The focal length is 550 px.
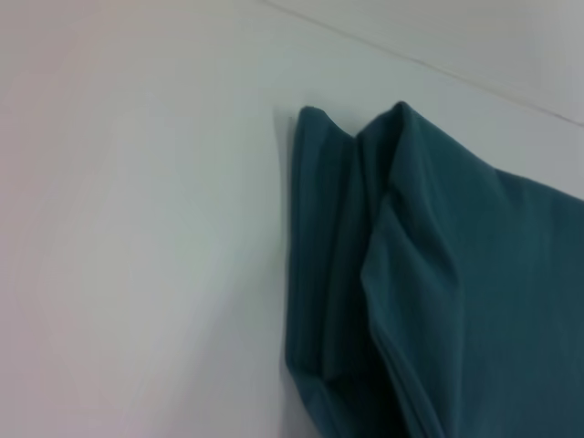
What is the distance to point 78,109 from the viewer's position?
25.4 cm

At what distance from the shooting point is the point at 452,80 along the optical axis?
41.5cm

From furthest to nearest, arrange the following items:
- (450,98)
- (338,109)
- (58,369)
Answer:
(450,98) → (338,109) → (58,369)

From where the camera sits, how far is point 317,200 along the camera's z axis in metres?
0.29

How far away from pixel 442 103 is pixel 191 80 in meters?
0.19

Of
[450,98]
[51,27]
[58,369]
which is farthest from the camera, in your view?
[450,98]

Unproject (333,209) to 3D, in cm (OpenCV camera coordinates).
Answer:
(2.5, -0.7, 29.5)

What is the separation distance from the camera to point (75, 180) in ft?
0.79

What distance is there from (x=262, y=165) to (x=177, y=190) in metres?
0.05

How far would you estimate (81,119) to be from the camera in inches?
9.93

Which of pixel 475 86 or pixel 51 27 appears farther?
pixel 475 86

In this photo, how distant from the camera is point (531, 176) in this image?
0.40 metres

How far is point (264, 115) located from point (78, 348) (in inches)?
6.13

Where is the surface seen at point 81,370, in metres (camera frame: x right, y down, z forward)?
(-0.079, 0.057, 0.217)

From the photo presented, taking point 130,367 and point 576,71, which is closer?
point 130,367

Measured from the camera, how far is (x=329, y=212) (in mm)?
293

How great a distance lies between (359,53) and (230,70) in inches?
4.29

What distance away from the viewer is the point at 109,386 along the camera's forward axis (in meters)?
0.22

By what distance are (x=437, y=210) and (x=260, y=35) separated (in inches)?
5.89

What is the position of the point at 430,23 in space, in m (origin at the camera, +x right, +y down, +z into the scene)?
(0.114, -0.158, 0.444)

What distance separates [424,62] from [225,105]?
184 millimetres

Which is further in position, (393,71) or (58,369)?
(393,71)

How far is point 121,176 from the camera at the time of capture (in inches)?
9.84
